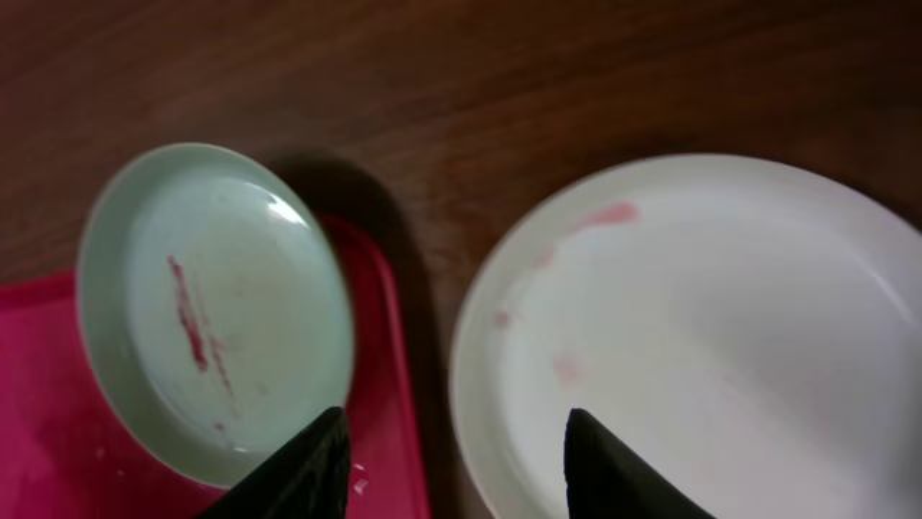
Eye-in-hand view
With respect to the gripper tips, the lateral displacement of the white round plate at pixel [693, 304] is 96 millimetres right.
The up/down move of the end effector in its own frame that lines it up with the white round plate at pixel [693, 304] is 25 millimetres down.
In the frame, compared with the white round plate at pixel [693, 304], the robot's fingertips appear lower.
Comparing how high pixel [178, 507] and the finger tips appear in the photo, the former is lower.
